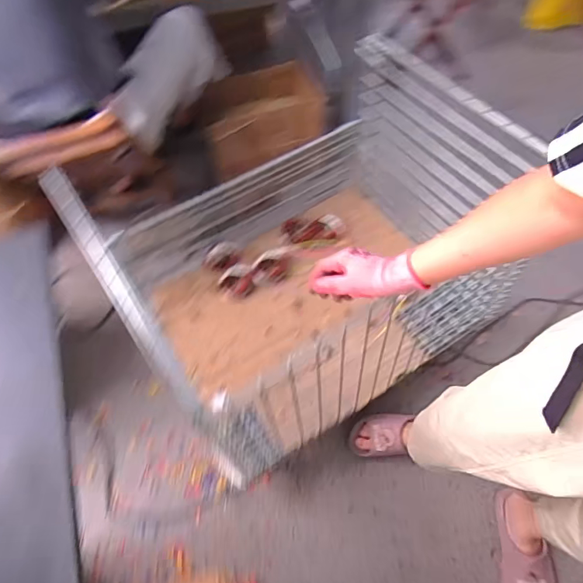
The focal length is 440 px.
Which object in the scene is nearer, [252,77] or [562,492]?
[562,492]

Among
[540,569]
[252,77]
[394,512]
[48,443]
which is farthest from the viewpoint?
[252,77]

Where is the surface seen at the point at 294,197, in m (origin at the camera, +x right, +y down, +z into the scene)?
(0.008, -0.277, 1.305)

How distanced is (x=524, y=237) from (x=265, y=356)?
2.619 feet

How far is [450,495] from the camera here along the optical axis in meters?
1.08

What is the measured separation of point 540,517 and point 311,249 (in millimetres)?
812

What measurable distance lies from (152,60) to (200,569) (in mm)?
1314

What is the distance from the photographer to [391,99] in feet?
3.42

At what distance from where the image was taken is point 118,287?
1.17m

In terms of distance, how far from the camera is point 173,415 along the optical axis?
1204mm

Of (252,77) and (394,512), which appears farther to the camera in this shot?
(252,77)

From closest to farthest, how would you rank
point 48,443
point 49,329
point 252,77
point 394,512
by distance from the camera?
1. point 48,443
2. point 49,329
3. point 394,512
4. point 252,77

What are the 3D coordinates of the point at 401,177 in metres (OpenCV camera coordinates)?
(0.288, -0.300, 1.170)

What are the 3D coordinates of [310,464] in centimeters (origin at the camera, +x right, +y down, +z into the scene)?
(4.8, 44.2, 113.4)

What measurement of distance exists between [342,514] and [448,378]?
0.45m

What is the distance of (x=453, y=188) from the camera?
1.04 metres

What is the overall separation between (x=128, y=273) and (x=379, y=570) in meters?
0.94

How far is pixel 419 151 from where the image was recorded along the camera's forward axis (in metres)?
1.05

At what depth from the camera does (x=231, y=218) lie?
122.2cm

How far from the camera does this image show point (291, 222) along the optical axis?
4.256 ft

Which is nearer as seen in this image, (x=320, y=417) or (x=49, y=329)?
(x=49, y=329)

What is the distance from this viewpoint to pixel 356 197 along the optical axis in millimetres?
1371

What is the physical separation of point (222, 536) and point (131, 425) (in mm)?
364
